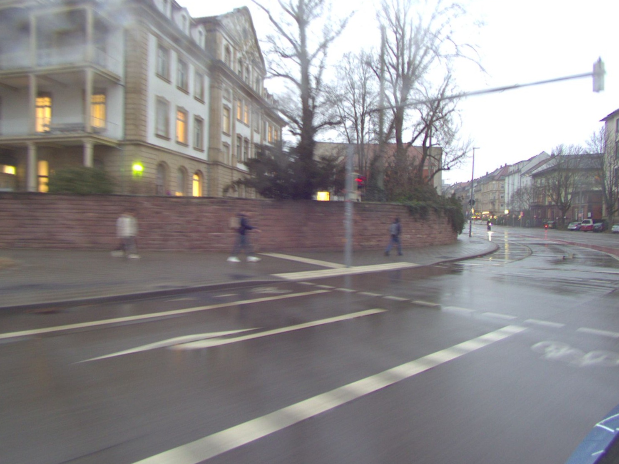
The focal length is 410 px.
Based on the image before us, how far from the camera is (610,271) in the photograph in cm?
1465

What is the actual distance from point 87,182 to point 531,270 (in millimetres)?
16556

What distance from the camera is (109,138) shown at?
2652cm

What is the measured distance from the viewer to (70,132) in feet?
81.9

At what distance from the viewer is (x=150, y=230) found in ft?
53.6

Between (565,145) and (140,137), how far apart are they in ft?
256

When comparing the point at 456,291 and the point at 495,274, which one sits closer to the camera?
the point at 456,291

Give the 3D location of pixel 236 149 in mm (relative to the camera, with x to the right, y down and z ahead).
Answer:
(-7839, -8565, 43694)

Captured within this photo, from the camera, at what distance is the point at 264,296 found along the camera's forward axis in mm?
18078

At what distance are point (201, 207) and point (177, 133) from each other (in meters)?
18.1

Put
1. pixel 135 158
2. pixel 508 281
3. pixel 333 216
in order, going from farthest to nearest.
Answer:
pixel 135 158 > pixel 333 216 > pixel 508 281

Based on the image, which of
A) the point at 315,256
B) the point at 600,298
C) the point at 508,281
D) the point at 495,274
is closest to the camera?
the point at 600,298

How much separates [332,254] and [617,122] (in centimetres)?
7758

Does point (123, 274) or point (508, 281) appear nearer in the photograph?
point (123, 274)

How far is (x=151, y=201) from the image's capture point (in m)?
16.2

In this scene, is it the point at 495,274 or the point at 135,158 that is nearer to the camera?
the point at 495,274

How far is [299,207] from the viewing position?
61.5 feet

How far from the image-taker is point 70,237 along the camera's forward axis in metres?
15.7

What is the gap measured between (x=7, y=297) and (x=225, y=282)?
172 inches

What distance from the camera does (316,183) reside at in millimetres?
17364

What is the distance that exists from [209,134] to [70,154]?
42.8 ft

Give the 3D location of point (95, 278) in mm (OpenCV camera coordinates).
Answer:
(-5090, 1065, 9526)

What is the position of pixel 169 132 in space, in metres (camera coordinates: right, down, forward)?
(-10.95, -7.45, 31.41)
